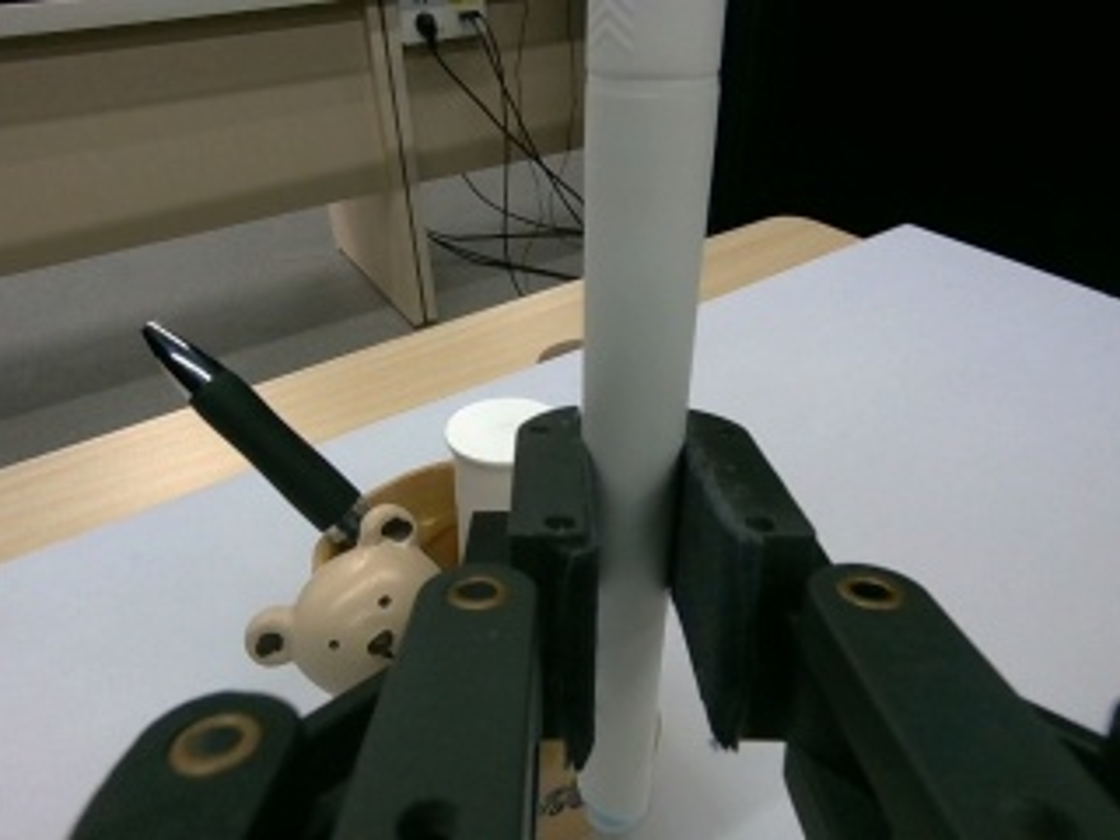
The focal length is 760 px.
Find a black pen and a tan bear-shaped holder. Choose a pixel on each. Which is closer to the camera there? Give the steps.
Black pen: at (250, 435), depth: about 15.4 cm
Tan bear-shaped holder: at (348, 607), depth: about 12.4 cm
Depths: 12.4 < 15.4
Closer to the camera: tan bear-shaped holder
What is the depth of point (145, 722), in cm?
22.0
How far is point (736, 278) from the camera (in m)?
0.49
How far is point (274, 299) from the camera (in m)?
2.01
